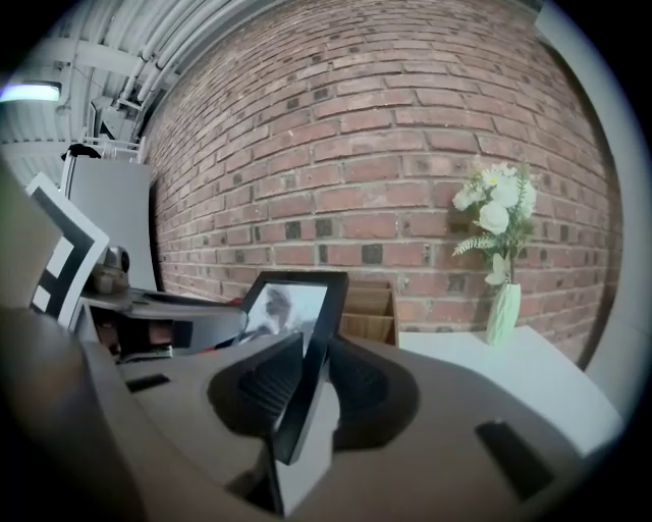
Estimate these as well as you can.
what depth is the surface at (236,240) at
42.0cm.

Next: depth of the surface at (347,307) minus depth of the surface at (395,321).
8.0cm.

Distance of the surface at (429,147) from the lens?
22.1cm.

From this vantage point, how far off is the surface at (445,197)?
22.9cm.

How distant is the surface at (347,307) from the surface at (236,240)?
36.2cm.

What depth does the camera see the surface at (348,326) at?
21.6cm.

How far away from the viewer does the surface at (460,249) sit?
16.8cm.

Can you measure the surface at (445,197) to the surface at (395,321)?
24.6cm.

